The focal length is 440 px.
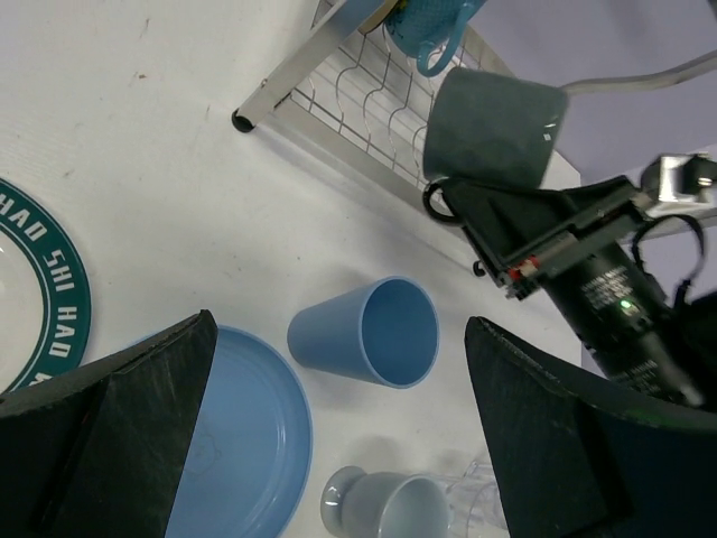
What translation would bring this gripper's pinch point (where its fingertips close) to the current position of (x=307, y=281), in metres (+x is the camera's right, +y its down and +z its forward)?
(-0.044, -0.008, 0.300)

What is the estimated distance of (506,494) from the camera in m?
0.111

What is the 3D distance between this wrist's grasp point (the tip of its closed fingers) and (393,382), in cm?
20.8

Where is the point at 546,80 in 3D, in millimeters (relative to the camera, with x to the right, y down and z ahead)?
(309, -313, 709)

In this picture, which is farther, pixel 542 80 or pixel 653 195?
pixel 542 80

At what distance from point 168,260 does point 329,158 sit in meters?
0.217

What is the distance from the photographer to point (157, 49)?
390 millimetres

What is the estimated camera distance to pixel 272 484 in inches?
15.06

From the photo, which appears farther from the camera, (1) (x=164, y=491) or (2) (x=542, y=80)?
(2) (x=542, y=80)

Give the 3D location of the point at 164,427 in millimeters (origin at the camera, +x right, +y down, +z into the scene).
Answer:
(-49, 39, 111)

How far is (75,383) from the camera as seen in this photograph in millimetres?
87

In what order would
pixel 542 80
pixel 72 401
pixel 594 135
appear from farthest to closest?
pixel 594 135, pixel 542 80, pixel 72 401

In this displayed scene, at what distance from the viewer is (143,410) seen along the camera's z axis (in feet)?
0.329

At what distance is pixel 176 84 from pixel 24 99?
119 mm

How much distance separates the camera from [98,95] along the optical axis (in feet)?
1.155

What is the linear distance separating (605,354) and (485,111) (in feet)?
0.593

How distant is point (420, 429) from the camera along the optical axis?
0.515 meters

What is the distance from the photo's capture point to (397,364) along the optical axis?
37.8 cm

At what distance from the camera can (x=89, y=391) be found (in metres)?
0.083

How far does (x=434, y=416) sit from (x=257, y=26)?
484mm

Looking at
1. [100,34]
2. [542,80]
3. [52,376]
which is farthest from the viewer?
[542,80]

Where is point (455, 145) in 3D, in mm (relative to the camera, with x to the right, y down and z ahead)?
(71, -92, 316)

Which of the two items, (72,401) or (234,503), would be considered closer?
(72,401)

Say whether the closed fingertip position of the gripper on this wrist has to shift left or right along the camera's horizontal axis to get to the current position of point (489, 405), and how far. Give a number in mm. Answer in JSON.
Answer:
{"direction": "right", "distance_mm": 44}

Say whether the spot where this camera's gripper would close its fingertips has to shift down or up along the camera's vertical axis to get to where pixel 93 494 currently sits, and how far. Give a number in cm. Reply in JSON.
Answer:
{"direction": "down", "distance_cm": 2.4}

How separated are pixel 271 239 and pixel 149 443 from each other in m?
0.338

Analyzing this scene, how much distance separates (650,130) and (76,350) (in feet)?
2.978
